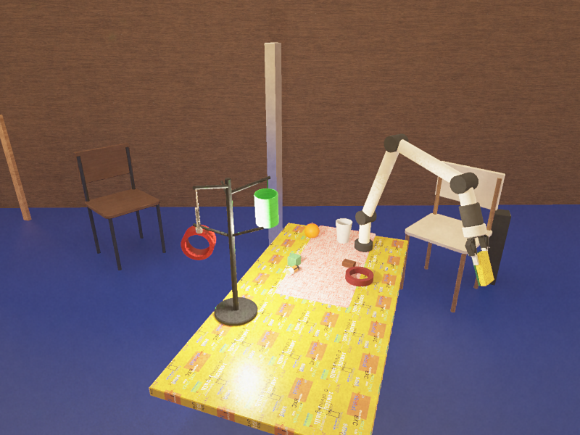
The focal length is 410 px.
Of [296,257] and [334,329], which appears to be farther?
[296,257]

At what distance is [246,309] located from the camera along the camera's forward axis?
1366mm

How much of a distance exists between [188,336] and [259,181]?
154.7 centimetres

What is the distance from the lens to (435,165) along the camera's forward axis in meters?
1.366

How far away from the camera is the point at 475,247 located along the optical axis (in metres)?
1.286

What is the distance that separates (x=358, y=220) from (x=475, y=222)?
1.711ft

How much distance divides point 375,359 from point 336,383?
0.487 feet

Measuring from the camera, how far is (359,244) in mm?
1745

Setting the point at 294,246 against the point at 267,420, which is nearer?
the point at 267,420

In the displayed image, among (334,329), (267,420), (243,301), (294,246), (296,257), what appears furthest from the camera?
(294,246)

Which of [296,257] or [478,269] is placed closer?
[478,269]

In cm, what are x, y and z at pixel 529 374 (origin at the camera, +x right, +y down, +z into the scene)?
(127.2, 83.3, 217.7)

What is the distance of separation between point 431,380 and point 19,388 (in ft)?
6.935

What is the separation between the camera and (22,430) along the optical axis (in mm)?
1867

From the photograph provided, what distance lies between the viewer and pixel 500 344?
94.16 inches

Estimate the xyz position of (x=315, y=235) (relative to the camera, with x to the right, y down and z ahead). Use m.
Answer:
(0.113, 0.083, 1.848)

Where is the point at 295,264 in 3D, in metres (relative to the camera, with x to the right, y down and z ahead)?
(0.021, 0.186, 1.607)

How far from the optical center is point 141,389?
6.828 feet

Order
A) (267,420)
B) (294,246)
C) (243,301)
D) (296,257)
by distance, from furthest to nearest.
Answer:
1. (294,246)
2. (296,257)
3. (243,301)
4. (267,420)

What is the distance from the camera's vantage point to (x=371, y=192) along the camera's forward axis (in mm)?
1631

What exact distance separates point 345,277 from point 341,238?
293 mm

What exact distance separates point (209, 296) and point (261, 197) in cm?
172.1

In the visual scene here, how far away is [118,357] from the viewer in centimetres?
228.7
